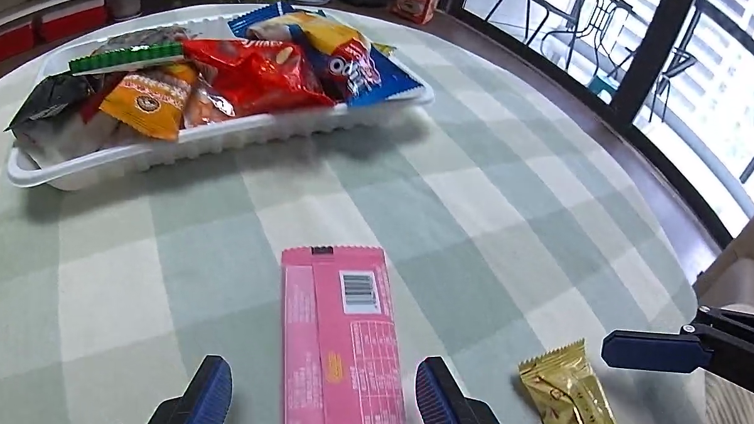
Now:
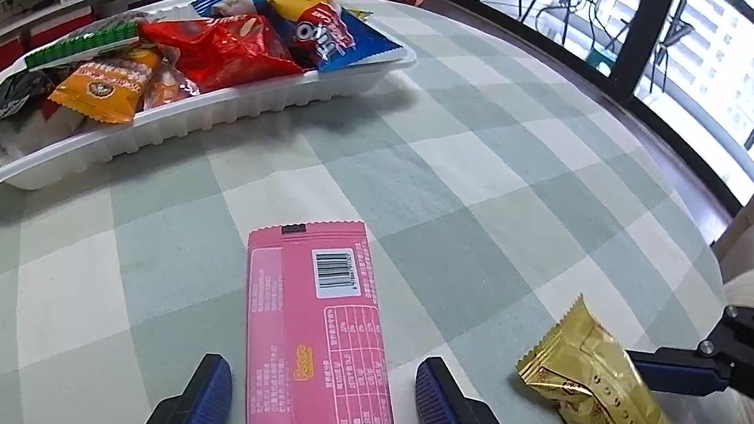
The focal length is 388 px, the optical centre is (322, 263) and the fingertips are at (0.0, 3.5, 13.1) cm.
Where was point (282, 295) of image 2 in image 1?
[314, 309]
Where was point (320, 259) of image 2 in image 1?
[346, 280]
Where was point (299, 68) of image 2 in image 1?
[330, 100]
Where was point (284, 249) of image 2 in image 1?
[314, 268]
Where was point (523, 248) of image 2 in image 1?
[517, 277]
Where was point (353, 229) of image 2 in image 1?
[374, 254]
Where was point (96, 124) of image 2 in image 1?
[141, 137]
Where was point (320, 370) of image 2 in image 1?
[348, 374]
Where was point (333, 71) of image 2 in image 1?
[360, 106]
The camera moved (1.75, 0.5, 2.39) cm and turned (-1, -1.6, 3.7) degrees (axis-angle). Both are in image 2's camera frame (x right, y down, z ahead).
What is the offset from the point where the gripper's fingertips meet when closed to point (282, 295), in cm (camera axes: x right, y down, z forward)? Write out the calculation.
Same point in image 1: (314, 309)
Lens distortion: small
Without the rotation = (314, 309) rotated by (1, 1.6, -3.7) degrees = (328, 302)
Disparity in x = 328 − 282 = 46 px
Pixels from centre = 328 − 322 = 6 px
Depth = (focal length × move right − pixels from centre × move ahead) ÷ disparity = (388 × 1.75 − 6 × 2.39) ÷ 46 = (679 − 14.34) ÷ 46 = 664.66 ÷ 46 = 14.4 cm
Right of the camera = (x − centre x) × depth ÷ focal length = (282 − 322) × 14.4 ÷ 388 = -1.5 cm
Down from the camera = (y − centre y) × depth ÷ focal length = (295 − 263) × 14.4 ÷ 388 = 1.2 cm
Offset = (right, down, depth) − fingertips = (-1.5, 1.2, 14.4) − (0.0, 3.5, 13.1) = (-1.5, -2.3, 1.3) cm
Between the fingers? no
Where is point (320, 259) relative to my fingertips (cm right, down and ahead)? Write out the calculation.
Same point in image 1: (346, 280)
Lens distortion: small
Without the rotation = (346, 280) rotated by (1, 1.6, -3.7) degrees = (358, 271)
Disparity in x = 358 − 320 = 38 px
Pixels from centre = 358 − 322 = 36 px
Depth = (focal length × move right − pixels from centre × move ahead) ÷ disparity = (388 × 1.75 − 36 × 2.39) ÷ 38 = (679 − 86.04) ÷ 38 = 592.96 ÷ 38 = 15.6 cm
Right of the camera = (x − centre x) × depth ÷ focal length = (320 − 322) × 15.6 ÷ 388 = -0.1 cm
Down from the camera = (y − centre y) × depth ÷ focal length = (259 − 263) × 15.6 ÷ 388 = -0.2 cm
Offset = (right, down, depth) − fingertips = (-0.1, -0.2, 15.6) − (0.0, 3.5, 13.1) = (-0.1, -3.7, 2.5) cm
Between the fingers? no
